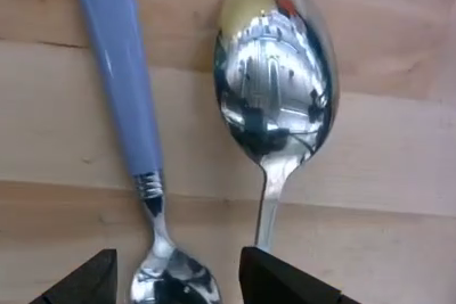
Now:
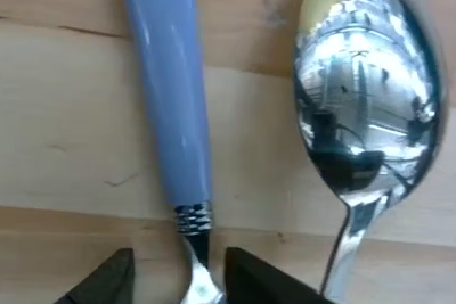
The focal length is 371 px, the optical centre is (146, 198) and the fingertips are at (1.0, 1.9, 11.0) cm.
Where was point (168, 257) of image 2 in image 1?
[133, 220]
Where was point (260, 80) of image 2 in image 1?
[196, 76]
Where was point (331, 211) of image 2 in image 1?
[255, 174]
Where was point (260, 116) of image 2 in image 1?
[198, 104]
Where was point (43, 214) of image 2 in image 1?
[34, 186]
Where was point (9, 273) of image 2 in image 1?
[10, 236]
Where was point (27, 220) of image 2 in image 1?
[22, 191]
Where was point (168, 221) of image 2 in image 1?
[131, 190]
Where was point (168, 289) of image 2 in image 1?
[135, 248]
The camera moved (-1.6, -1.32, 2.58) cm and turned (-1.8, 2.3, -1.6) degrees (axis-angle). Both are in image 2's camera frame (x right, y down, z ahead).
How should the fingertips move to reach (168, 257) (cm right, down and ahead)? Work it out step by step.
In image 1: (133, 220)
Lens distortion: small
With the camera's turn undone = (133, 220) rotated by (1.8, -2.3, 1.6) degrees = (118, 208)
Disparity in x = 118 - 168 = -50 px
Pixels from centre = 118 - 146 = -28 px
Depth = (focal length * move right - pixels from centre * move ahead) / disparity = (371 * (-1.6) - (-28) * 2.58) / (-50) = (-593.6 - (-72.24)) / (-50) = -521.36 / (-50) = 10.4 cm
Right of the camera = (x - centre x) * depth / focal length = (168 - 146) * 10.4 / 371 = 0.6 cm
Down from the camera = (y - centre y) * depth / focal length = (257 - 198) * 10.4 / 371 = 1.7 cm
Offset = (right, down, depth) - fingertips = (0.6, 1.7, 10.4) - (1.0, 1.9, 11.0) = (-0.4, -0.2, -0.6) cm
Would the fingertips close on that exact spot? yes
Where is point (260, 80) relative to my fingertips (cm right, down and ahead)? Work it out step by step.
In image 1: (196, 76)
Lens distortion: small
With the camera's turn undone = (196, 76) rotated by (1.8, -2.3, 1.6) degrees = (185, 65)
Disparity in x = 185 - 260 = -75 px
Pixels from centre = 185 - 146 = 39 px
Depth = (focal length * move right - pixels from centre * move ahead) / disparity = (371 * (-1.6) - 39 * 2.58) / (-75) = (-593.6 - 100.62) / (-75) = -694.22 / (-75) = 9.3 cm
Right of the camera = (x - centre x) * depth / focal length = (260 - 146) * 9.3 / 371 = 2.9 cm
Down from the camera = (y - centre y) * depth / focal length = (80 - 198) * 9.3 / 371 = -3.0 cm
Offset = (right, down, depth) - fingertips = (2.9, -3.0, 9.3) - (1.0, 1.9, 11.0) = (1.9, -4.9, -1.7) cm
Would the fingertips close on that exact spot? no
